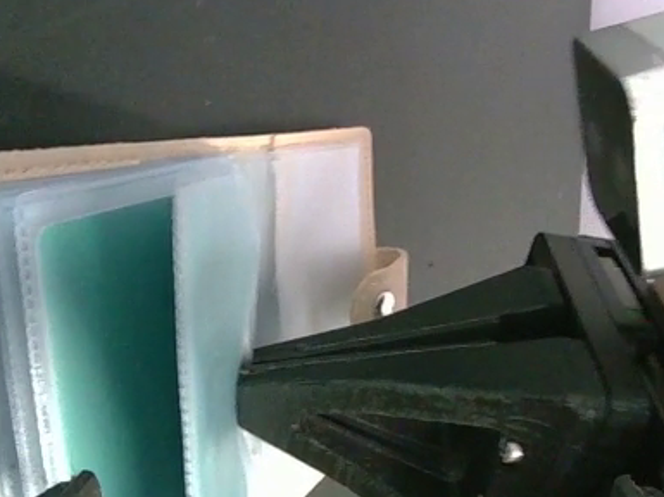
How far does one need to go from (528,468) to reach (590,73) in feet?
0.264

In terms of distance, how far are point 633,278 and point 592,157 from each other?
4.5cm

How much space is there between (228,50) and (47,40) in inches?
2.02

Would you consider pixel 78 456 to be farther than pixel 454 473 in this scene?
No

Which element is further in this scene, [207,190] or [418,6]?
[418,6]

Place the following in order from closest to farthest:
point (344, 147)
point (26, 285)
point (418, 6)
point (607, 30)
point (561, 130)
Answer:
point (26, 285)
point (607, 30)
point (344, 147)
point (418, 6)
point (561, 130)

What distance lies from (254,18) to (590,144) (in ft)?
0.283

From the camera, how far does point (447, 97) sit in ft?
0.976

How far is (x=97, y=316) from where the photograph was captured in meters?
0.118

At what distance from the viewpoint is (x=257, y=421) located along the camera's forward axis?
158mm

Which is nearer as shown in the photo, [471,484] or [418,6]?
[471,484]

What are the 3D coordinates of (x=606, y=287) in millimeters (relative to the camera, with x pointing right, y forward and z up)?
(68, 164, -10)

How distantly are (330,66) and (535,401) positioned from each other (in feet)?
0.391

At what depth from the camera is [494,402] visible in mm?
134

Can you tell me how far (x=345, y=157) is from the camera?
20.6 cm

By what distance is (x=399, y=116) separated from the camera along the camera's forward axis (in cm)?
25.1

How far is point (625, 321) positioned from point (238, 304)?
8.9 cm

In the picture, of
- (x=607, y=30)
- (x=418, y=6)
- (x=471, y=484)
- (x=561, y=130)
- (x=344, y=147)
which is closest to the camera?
(x=607, y=30)

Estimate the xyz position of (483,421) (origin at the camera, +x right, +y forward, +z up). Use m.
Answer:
(0.031, 0.137, -0.036)

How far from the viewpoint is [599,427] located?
0.128 metres

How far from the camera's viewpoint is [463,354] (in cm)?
14.7

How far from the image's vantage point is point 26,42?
115mm

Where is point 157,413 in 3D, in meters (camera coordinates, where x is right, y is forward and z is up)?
(-0.034, 0.133, -0.033)
